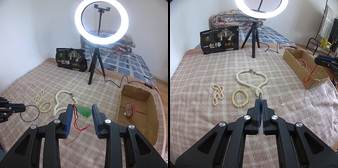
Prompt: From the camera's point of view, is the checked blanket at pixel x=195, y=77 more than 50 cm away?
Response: No.

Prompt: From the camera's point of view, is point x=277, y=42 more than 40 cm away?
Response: Yes.

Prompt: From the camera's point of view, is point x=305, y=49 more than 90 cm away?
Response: Yes.

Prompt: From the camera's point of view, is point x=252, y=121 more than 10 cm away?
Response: No.

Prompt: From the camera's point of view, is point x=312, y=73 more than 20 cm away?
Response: Yes.

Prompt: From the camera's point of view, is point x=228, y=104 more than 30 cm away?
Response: No.

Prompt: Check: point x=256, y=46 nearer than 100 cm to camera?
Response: Yes.

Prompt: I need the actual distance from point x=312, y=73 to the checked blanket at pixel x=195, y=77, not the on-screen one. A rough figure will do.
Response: Straight-line distance, point x=312, y=73 to the checked blanket at pixel x=195, y=77: 58 cm.

